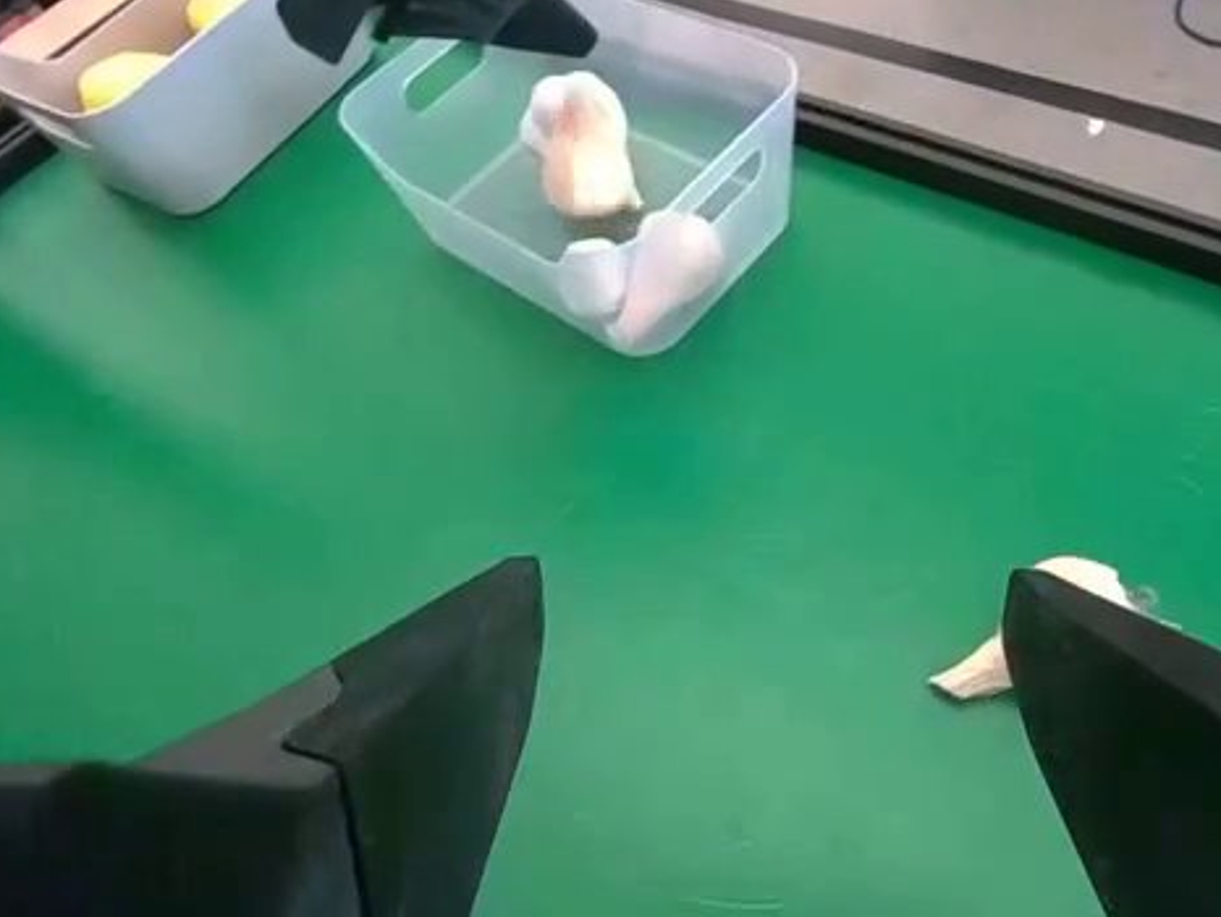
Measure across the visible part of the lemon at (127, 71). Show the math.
Actual size ≈ 5.5 cm
Edges: (78, 96), (160, 55)
Size in the image = √((160 − 78)² + (96 − 55)²) = 92 px
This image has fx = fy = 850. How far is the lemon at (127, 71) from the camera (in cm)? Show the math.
Depth = focal length × actual size / size in the image = 850 × 5.5 / 92 = 50.8 cm
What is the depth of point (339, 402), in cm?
42.7
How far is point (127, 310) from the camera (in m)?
0.49
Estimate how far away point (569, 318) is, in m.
0.42
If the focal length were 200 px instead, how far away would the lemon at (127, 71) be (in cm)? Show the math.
Depth = focal length × actual size / size in the image = 200 × 5.5 / 92 = 12.0 cm
